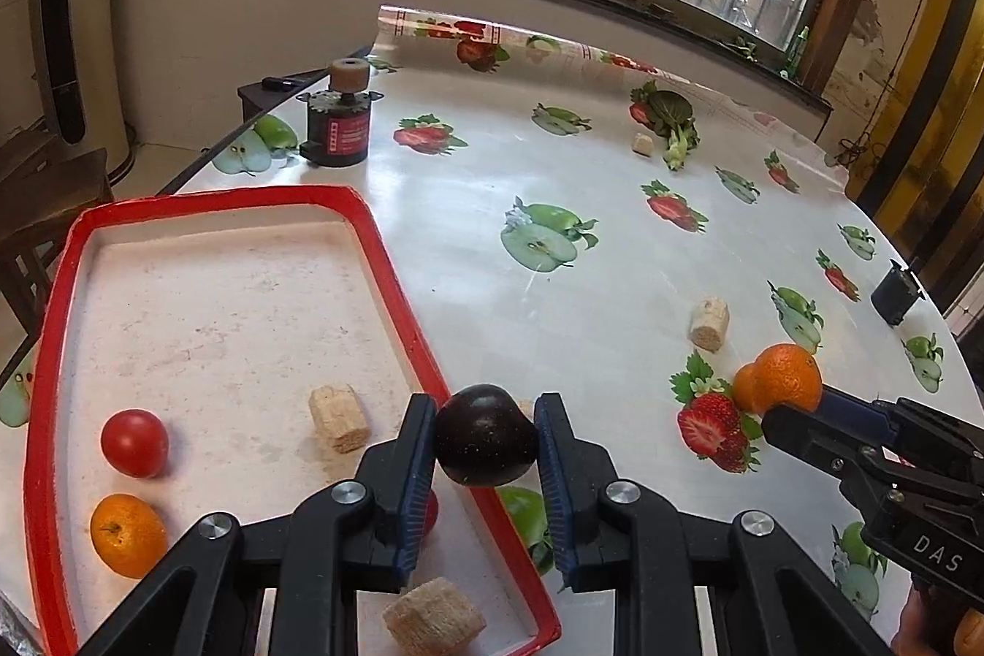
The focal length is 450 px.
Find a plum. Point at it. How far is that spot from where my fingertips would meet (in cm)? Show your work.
Where the fingertips would meet: pixel (482, 408), depth ≈ 13.1 cm
Plum: pixel (485, 435), depth ≈ 10.8 cm
Ahead = object depth − fingertip depth = 10.8 − 13.1 = -2.3 cm
Right of the fingertips ≈ 0.1 cm
Down from the fingertips ≈ 0.1 cm
Total distance = √(ahead² + right² + down²) = √((-2.3)² + 0.1² + 0.1²) = 2.3 cm
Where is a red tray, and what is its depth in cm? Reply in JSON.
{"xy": [390, 280], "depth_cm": 25.8}
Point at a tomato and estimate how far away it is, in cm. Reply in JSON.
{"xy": [134, 442], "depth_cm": 14.1}
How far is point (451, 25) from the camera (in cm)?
50.7
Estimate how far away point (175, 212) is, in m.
0.250
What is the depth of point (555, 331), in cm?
29.0
